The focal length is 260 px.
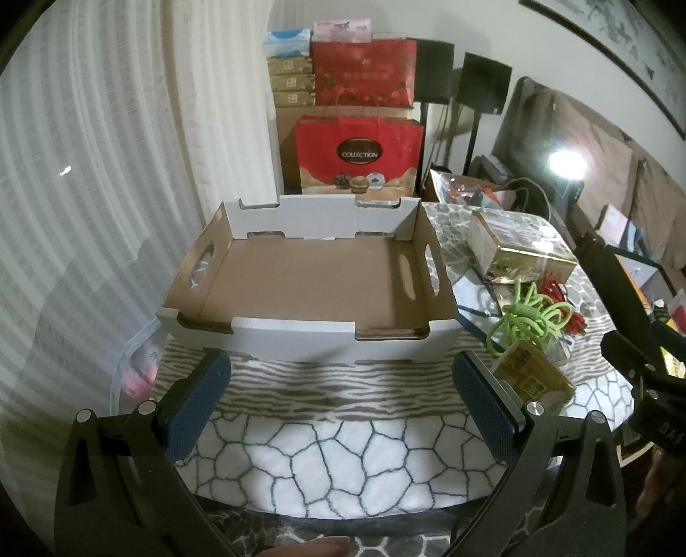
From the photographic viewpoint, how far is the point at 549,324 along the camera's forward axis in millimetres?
202

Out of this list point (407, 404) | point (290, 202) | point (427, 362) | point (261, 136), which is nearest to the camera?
point (407, 404)

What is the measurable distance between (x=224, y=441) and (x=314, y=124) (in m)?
0.65

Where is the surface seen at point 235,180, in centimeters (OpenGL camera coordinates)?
(-19.8, 18.1, -44.8)

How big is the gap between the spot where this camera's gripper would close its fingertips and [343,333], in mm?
49

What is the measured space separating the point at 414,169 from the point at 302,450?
27.53 inches

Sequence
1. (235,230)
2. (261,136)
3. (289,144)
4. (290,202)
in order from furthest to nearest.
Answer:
(289,144)
(261,136)
(235,230)
(290,202)

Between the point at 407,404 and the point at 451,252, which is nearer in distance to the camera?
the point at 407,404

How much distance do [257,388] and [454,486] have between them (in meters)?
0.18

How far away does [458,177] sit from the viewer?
2.465 feet

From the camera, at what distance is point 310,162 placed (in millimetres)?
651

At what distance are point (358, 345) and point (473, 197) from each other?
72.7cm

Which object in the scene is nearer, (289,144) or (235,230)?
(235,230)

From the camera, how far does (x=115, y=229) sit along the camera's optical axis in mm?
296

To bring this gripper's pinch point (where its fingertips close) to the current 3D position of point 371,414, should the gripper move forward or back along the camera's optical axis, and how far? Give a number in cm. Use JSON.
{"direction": "forward", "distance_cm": 6.2}

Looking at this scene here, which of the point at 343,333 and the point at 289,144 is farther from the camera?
the point at 289,144

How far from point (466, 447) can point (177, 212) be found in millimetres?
502

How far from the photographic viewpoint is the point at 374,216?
31.4cm

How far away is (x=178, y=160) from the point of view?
1.063ft

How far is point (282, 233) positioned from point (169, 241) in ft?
0.80

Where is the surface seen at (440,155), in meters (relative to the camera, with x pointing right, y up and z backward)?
(0.456, 0.552, -1.058)

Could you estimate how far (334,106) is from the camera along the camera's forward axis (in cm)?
61.9

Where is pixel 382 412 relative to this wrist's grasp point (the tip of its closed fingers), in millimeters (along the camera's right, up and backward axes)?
(34, -76, -63)

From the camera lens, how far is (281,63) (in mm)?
534

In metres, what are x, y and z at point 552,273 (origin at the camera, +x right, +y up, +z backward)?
(0.255, 0.004, -0.245)

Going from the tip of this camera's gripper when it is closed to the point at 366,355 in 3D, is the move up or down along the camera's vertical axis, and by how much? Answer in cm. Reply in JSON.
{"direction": "down", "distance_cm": 2.9}

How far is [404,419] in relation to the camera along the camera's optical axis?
0.617 feet
